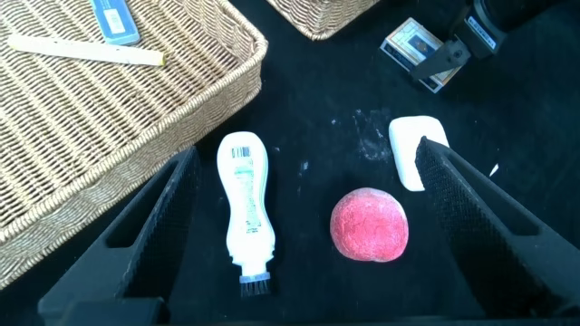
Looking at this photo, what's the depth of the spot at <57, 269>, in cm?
Looks like 25.2 cm.
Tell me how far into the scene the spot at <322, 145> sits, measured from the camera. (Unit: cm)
Roughly 33.2 cm.
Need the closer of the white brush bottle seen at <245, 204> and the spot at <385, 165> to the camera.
The white brush bottle seen at <245, 204> is closer to the camera.
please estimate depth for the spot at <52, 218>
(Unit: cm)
It's 22.1 cm away.
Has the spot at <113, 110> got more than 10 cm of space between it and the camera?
yes
